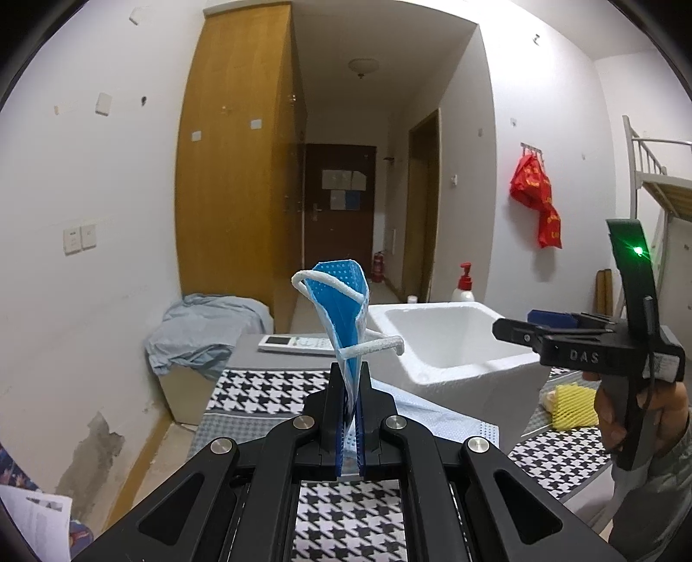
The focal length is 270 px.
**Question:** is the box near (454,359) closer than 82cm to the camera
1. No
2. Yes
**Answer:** 2

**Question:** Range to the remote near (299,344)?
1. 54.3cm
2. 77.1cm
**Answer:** 1

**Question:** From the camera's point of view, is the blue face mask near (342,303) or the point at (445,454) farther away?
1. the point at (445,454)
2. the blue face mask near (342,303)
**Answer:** 2

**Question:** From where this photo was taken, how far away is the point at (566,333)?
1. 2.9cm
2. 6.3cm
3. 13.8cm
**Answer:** 3

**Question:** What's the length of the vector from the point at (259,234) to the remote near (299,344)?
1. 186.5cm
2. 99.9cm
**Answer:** 2

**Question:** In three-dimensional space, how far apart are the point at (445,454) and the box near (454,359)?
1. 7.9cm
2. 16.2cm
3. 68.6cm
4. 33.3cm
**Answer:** 4

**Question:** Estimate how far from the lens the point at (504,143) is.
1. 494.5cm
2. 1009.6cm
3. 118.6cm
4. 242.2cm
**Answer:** 3

